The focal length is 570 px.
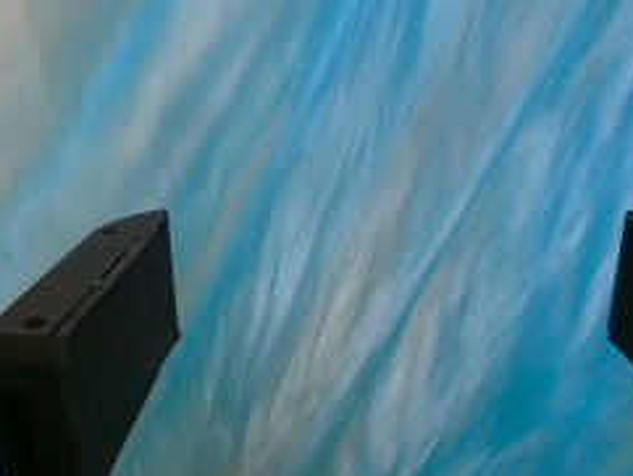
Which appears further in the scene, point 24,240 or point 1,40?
point 1,40

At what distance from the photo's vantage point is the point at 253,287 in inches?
5.74

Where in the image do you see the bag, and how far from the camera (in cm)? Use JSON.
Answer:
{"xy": [418, 93], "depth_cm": 16.6}

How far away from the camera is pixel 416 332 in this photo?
0.139 metres

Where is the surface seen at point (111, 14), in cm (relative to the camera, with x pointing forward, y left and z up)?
(18.6, 6.7, 7.3)

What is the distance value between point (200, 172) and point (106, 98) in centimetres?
4.1

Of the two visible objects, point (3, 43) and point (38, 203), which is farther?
point (3, 43)

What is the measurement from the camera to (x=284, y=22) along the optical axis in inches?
7.06

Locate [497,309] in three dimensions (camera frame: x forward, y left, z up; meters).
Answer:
(0.140, -0.045, -0.017)

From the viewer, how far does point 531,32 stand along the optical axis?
0.172 meters

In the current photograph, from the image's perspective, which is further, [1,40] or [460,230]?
[1,40]

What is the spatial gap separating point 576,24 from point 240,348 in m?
0.141

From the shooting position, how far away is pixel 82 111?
0.171m

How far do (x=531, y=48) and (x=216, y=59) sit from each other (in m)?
0.097

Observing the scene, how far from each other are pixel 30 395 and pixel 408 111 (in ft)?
0.413

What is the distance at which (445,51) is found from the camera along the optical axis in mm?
171

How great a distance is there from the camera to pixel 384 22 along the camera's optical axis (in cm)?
17.7

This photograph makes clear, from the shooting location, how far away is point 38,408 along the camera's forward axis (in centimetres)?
6.7
